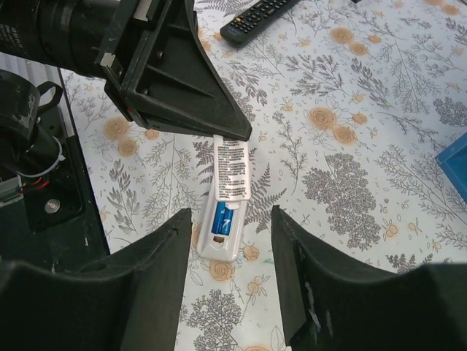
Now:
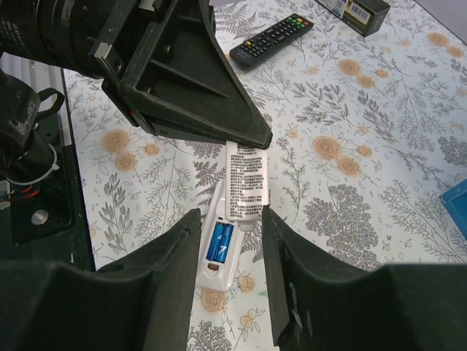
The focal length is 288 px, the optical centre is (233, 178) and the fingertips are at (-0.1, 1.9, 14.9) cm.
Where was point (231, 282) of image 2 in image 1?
[237, 253]
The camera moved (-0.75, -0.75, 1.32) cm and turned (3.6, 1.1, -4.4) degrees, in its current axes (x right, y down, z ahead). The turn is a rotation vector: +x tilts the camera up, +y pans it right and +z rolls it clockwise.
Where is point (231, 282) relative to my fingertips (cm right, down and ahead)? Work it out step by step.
In image 1: (237, 253)
Lens distortion: small, but the shift is too small to rely on once the turn is undone
Depth by eye ≈ 30.8 cm
Right of the camera = (x - centre x) × depth / focal length = (231 - 233) × 30.8 / 288 = -0.2 cm
Down from the camera = (y - centre y) × depth / focal length = (282 - 178) × 30.8 / 288 = 11.1 cm
Offset = (right, down, depth) - fingertips = (-0.2, 11.1, 30.8) - (-0.1, 1.9, 14.9) = (-0.1, 9.2, 15.9) cm
Between the fingers? no
